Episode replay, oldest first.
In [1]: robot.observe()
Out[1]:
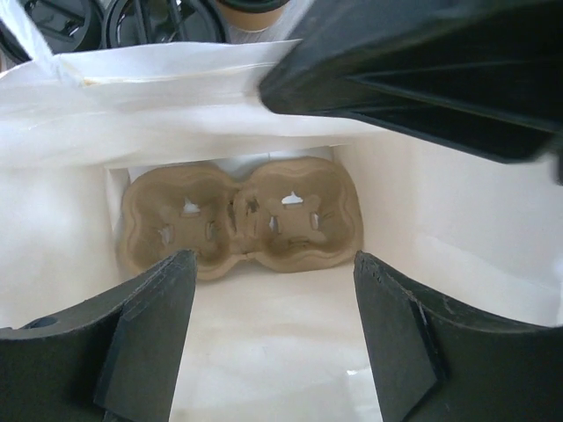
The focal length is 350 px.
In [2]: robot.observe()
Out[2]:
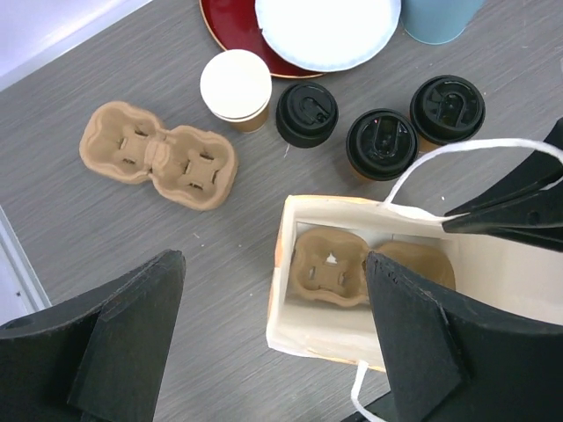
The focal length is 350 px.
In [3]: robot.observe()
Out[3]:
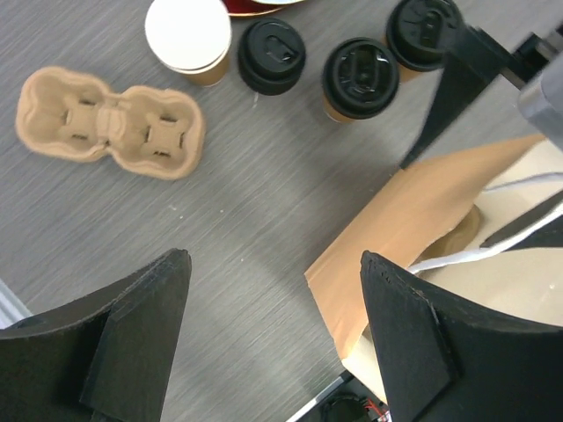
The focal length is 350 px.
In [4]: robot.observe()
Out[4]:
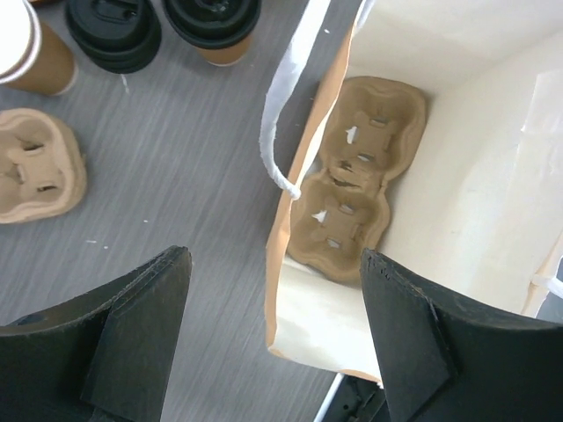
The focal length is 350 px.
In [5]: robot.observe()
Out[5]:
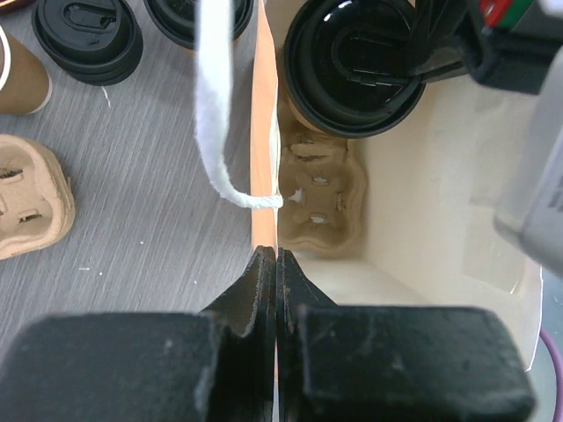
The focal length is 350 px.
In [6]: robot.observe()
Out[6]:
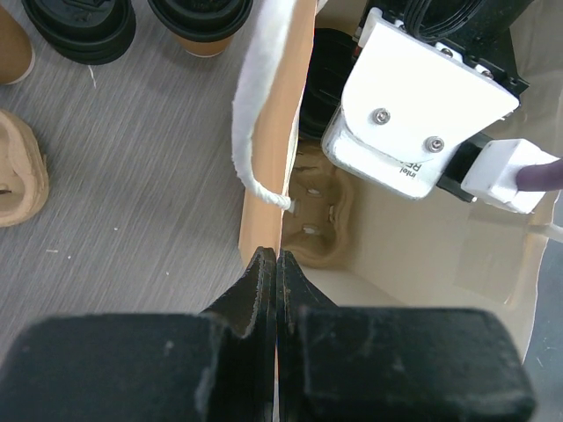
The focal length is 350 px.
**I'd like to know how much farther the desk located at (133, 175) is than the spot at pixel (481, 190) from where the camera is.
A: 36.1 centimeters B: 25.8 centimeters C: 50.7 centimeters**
B

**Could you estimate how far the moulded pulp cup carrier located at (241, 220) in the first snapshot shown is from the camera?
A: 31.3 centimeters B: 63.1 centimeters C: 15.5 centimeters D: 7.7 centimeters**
A

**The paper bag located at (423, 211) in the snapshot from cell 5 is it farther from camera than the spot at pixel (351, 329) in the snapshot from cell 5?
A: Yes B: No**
A

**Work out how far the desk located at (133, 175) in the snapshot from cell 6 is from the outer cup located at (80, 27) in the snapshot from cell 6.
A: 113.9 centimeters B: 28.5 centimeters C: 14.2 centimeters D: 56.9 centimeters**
C

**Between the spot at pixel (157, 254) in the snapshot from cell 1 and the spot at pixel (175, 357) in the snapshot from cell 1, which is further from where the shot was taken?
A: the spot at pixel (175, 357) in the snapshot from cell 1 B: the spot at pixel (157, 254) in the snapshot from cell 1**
B

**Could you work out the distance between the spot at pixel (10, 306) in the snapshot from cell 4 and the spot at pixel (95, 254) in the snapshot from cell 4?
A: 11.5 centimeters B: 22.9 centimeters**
A

